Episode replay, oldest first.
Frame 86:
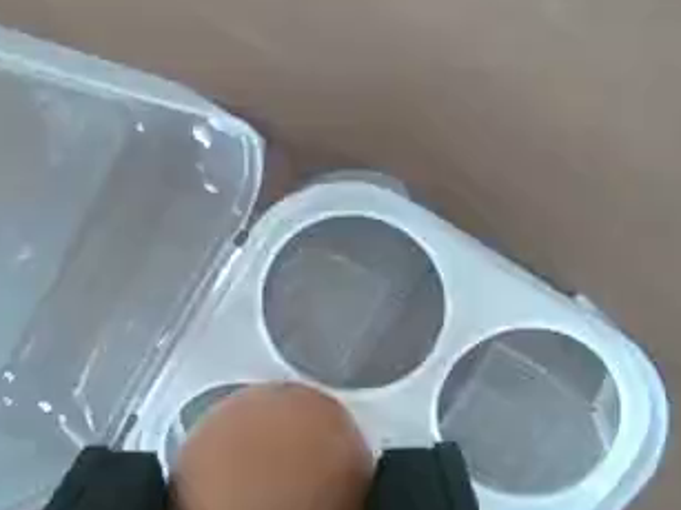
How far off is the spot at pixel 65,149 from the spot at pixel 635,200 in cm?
13.5
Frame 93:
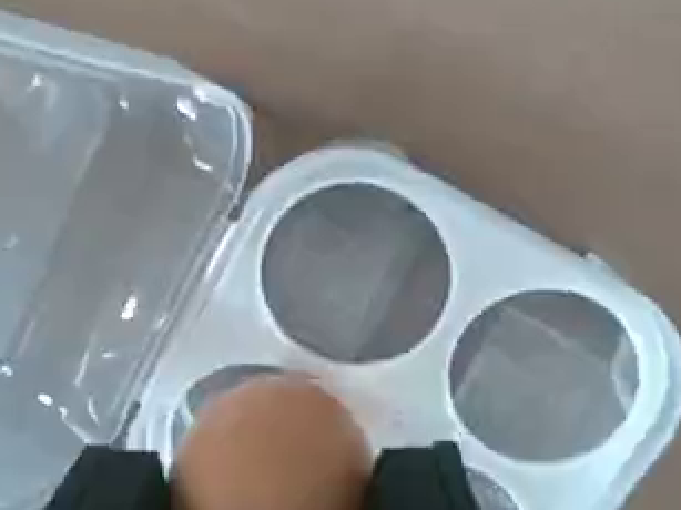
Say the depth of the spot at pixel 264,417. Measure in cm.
13.9
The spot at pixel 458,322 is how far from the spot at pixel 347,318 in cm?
2.7
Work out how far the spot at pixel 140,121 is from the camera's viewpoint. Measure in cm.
16.9
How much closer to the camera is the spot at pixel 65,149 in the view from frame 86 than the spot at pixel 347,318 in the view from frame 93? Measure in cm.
2.8
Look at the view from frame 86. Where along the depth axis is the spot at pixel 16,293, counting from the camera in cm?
18.6
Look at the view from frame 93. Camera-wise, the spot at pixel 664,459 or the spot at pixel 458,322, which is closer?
spot at pixel 458,322
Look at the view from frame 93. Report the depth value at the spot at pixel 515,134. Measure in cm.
20.5
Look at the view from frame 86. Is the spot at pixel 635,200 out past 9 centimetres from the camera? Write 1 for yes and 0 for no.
1
